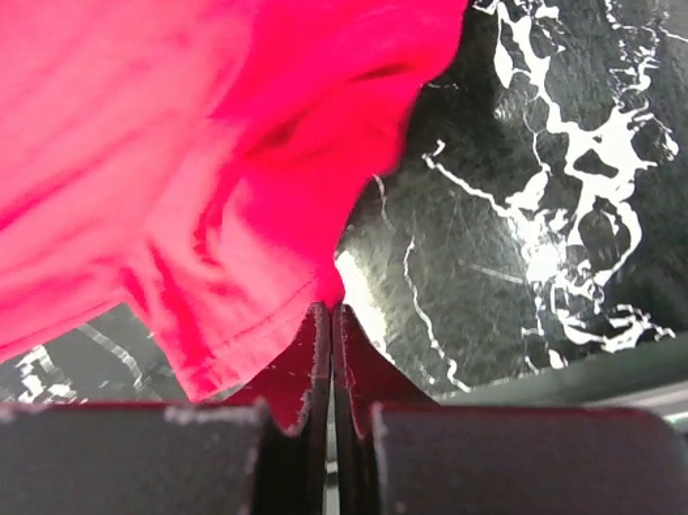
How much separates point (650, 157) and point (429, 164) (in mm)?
86

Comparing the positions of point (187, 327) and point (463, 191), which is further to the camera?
point (187, 327)

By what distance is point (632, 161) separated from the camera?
0.666ft

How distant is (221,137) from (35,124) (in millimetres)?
102

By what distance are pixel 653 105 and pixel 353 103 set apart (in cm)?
11.4

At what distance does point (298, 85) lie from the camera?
0.204 metres

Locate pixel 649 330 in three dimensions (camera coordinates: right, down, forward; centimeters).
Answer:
(13.8, 3.3, 23.1)

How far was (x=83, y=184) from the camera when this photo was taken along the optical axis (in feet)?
0.824

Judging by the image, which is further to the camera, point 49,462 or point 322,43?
point 322,43

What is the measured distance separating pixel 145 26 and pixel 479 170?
0.506ft

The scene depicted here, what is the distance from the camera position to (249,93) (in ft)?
0.695

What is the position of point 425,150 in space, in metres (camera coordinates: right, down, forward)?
(0.035, -0.045, 0.218)

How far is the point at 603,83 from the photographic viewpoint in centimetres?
19.3

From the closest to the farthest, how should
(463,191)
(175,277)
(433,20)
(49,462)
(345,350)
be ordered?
(49,462) < (345,350) < (433,20) < (463,191) < (175,277)

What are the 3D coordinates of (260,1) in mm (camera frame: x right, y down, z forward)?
(-33, -101, 199)

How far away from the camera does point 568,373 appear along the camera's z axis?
0.249m

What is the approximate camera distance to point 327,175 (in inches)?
8.56

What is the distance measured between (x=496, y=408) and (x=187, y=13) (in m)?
0.219

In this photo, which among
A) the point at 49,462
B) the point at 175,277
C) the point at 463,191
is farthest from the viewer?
the point at 175,277

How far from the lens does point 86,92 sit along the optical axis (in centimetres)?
23.1

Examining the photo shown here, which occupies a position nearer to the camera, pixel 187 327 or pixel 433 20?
pixel 433 20

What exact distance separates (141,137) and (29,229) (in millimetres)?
89

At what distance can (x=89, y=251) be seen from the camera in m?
0.267
